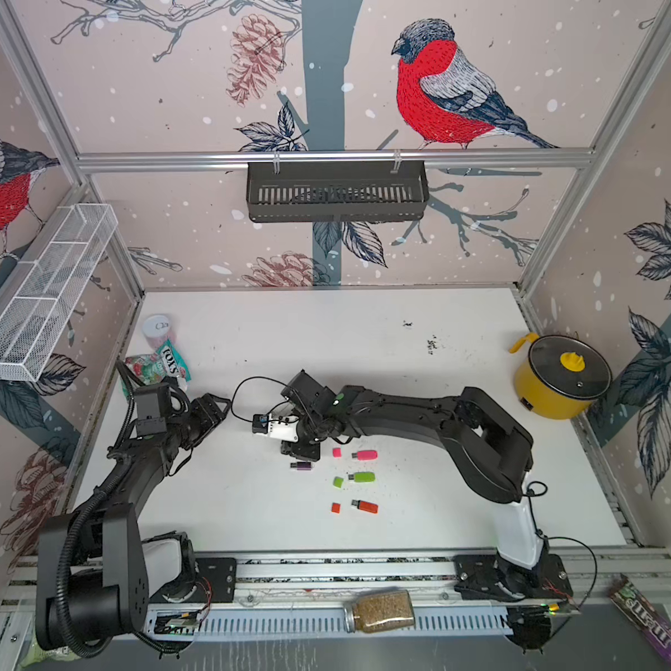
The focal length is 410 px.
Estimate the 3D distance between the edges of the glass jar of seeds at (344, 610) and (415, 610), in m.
0.12
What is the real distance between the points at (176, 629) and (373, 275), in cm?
97.2
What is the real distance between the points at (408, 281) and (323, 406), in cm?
66.0
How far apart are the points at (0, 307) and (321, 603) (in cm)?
76.9
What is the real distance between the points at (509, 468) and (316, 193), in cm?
79.9
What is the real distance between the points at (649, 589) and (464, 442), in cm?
58.2
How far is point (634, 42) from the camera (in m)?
0.79
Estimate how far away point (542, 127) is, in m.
0.91
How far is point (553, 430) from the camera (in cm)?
94.4
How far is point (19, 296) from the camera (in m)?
0.74
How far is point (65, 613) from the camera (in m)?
0.37
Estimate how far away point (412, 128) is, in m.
0.93
